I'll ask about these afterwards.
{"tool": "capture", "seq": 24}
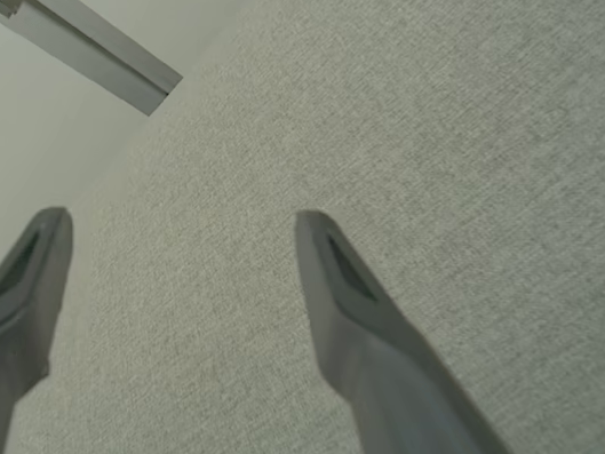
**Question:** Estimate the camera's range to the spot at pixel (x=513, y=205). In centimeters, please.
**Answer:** 18.9 centimeters.

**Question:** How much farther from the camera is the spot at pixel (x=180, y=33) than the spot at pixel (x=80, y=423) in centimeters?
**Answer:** 39.6 centimeters.

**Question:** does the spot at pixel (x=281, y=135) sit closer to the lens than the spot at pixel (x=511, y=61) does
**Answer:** No.

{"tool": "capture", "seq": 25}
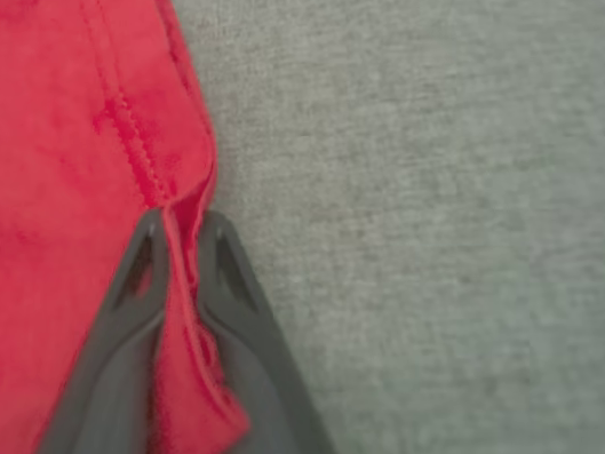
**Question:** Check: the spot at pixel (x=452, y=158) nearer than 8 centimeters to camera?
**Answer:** No.

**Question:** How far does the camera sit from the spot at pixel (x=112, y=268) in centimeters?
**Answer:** 9.4 centimeters.

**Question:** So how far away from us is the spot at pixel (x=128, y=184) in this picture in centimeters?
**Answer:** 10.2 centimeters.

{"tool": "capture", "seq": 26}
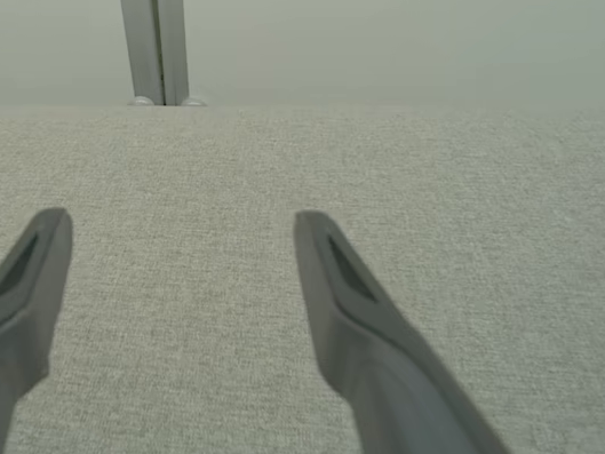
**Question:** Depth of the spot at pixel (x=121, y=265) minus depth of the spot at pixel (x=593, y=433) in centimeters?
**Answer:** 3.9 centimeters.

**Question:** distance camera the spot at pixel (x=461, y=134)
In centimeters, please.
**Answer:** 38.9 centimeters.

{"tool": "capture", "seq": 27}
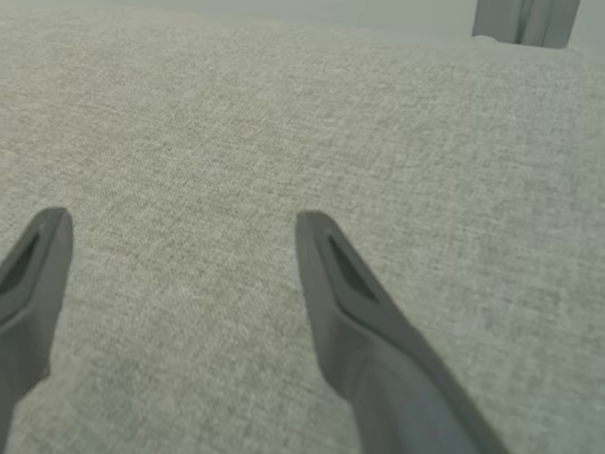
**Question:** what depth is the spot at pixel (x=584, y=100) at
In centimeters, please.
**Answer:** 19.8 centimeters.

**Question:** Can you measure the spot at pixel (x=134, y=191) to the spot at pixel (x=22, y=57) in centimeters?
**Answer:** 13.2 centimeters.

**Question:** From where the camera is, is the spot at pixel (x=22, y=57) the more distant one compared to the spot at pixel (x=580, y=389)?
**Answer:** Yes.

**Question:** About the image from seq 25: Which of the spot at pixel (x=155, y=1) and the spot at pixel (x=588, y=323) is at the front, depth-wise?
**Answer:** The spot at pixel (x=588, y=323).

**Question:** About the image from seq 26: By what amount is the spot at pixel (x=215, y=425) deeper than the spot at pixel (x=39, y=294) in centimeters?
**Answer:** 12.3 centimeters.

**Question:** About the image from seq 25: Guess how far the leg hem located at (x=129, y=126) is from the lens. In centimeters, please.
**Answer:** 10.8 centimeters.

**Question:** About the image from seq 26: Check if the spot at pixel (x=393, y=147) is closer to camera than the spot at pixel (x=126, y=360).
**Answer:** No.

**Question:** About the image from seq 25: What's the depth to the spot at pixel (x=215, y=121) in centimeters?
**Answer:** 11.4 centimeters.

